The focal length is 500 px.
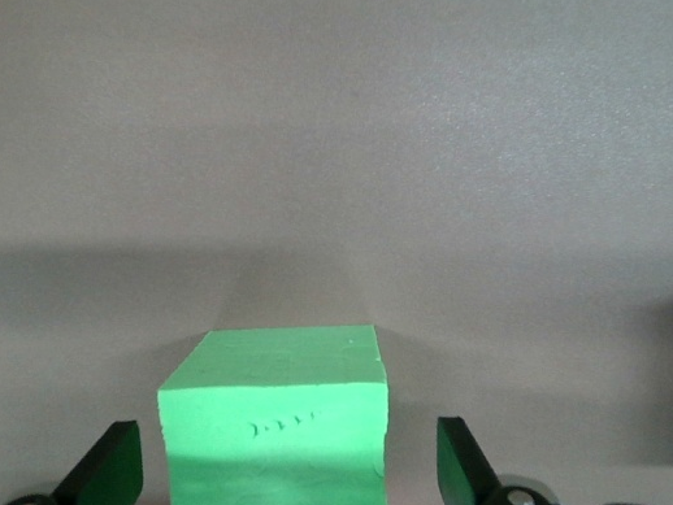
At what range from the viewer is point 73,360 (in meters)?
0.190

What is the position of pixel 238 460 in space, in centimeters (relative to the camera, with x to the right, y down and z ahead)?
(-2.5, 5.4, 13.0)

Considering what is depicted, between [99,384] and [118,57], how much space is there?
12.4 cm

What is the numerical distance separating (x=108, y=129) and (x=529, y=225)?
159mm

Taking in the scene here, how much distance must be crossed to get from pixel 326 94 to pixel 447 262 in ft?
0.250

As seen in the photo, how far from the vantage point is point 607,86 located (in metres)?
0.182

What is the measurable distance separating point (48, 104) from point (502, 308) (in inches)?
7.26

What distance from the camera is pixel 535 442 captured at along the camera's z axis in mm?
196

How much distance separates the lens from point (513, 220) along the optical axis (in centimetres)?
18.7

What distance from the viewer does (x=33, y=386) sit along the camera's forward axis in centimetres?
19.1

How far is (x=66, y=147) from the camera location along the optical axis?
182mm

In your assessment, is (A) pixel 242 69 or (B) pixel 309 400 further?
(A) pixel 242 69

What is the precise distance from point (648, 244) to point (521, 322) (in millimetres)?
55

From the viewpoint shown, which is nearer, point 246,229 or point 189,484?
point 189,484

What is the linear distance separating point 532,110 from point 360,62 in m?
0.064

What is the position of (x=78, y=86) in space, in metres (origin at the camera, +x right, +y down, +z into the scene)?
(-0.095, -0.061, 0.179)

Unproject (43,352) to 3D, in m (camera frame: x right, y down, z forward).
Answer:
(-0.113, 0.039, 0.190)

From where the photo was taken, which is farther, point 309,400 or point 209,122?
point 209,122

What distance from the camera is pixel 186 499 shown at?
0.428 ft

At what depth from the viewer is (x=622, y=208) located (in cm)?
18.7

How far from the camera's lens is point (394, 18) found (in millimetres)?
178
